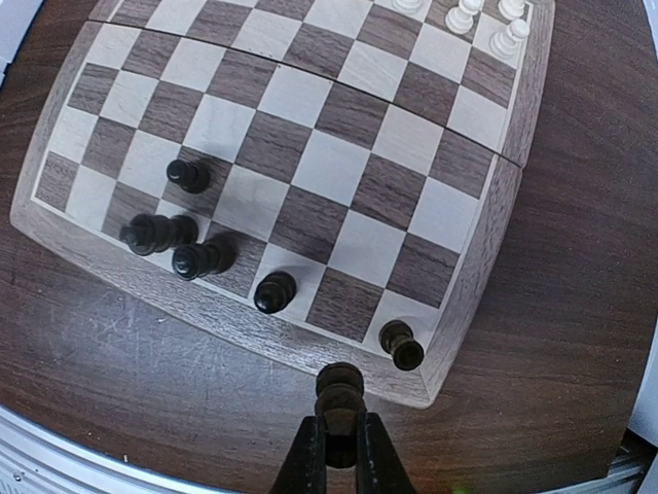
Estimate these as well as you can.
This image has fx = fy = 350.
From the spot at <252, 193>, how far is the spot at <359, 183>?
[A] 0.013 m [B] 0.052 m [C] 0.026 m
B

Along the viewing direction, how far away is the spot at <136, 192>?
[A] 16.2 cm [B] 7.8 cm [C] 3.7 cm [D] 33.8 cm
A

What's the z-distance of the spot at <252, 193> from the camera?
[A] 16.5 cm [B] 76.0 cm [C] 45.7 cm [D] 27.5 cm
A

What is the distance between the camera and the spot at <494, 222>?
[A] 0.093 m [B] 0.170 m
B

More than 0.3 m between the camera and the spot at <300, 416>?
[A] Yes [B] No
B

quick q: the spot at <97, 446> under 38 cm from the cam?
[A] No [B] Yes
B

